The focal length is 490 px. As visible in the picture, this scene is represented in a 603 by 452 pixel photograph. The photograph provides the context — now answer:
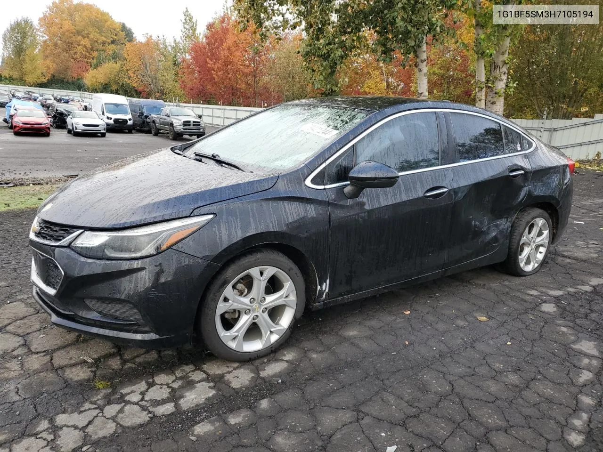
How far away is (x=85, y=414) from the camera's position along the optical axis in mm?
2596

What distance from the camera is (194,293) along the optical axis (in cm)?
280

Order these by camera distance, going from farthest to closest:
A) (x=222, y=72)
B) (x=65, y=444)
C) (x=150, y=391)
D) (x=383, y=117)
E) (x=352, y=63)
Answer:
(x=222, y=72)
(x=352, y=63)
(x=383, y=117)
(x=150, y=391)
(x=65, y=444)

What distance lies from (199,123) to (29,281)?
21692 millimetres

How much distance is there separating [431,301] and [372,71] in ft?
72.5

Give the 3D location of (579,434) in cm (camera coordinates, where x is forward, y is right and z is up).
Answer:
(256, 144, -108)

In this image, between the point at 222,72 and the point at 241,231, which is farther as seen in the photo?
the point at 222,72

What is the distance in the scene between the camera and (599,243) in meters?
6.04

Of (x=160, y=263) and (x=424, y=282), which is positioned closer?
(x=160, y=263)

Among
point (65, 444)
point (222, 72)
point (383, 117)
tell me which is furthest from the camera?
point (222, 72)

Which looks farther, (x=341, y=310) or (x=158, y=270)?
(x=341, y=310)

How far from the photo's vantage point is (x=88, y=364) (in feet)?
10.0

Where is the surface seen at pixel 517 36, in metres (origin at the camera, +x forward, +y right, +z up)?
(10.52, 4.61, 4.05)

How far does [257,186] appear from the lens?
306cm

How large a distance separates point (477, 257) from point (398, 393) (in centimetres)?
179

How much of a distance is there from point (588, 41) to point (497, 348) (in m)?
16.5

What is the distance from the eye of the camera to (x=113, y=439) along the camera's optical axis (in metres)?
2.41

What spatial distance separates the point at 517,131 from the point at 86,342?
3.99 meters

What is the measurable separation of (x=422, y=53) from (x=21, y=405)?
34.8 ft

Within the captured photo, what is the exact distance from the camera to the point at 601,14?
15695mm

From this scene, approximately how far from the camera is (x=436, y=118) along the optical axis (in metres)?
3.91

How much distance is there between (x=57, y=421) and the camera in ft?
8.30

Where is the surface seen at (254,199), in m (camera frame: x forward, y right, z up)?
(3.00, -0.29, 0.16)
